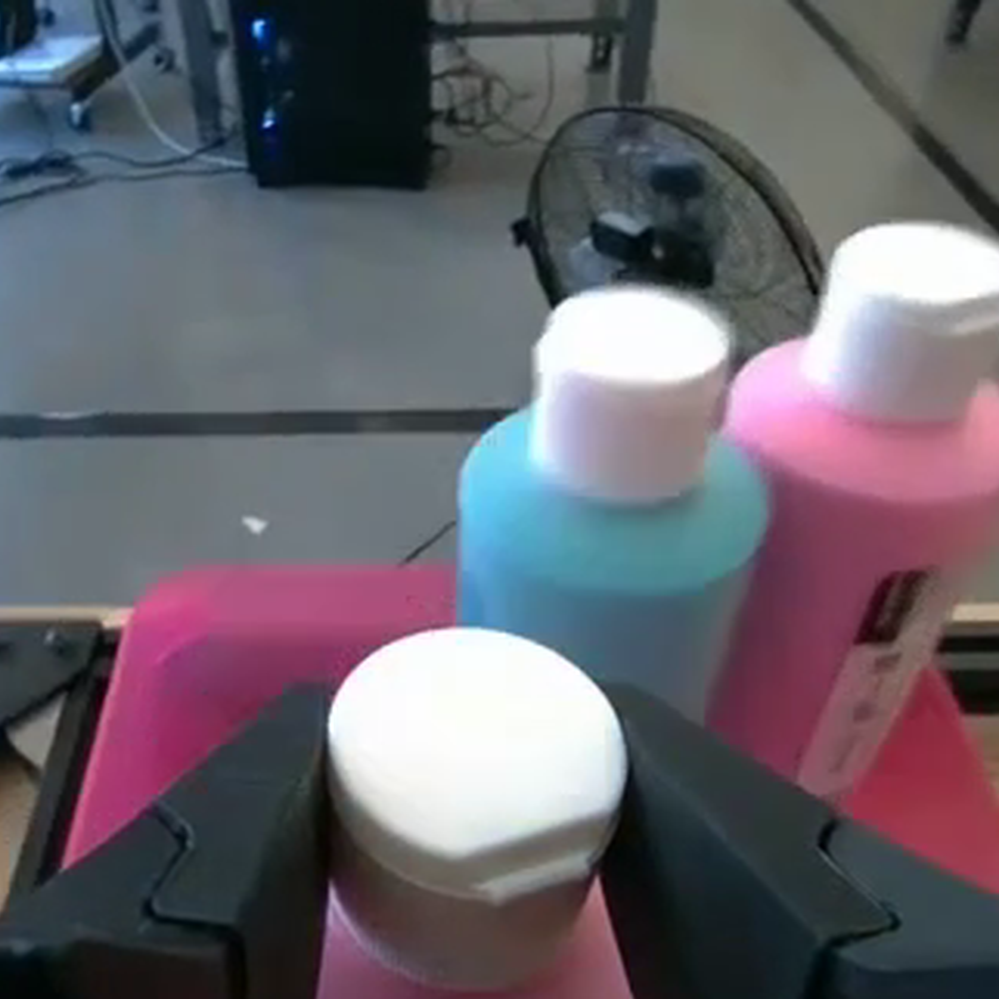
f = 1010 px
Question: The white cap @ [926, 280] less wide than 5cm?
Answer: yes

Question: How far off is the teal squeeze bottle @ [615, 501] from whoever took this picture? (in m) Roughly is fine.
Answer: 0.16m

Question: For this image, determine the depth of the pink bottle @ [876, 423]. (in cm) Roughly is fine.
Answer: 16cm

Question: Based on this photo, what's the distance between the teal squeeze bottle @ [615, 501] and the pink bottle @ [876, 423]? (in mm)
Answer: 48mm

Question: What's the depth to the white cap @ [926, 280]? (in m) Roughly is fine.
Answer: 0.16m

